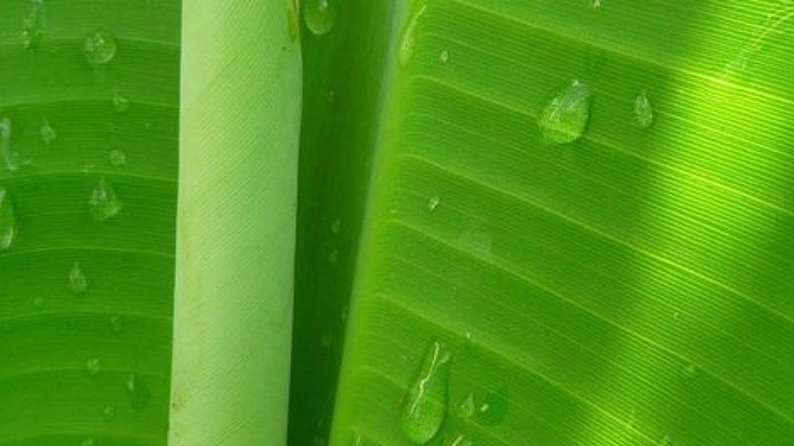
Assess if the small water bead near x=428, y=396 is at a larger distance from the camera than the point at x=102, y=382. no
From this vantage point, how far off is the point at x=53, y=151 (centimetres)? 25.8 cm
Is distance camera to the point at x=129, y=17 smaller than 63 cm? yes
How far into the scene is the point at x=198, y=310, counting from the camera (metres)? 0.227 m
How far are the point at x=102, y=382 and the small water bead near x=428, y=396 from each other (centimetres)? 5.9 cm
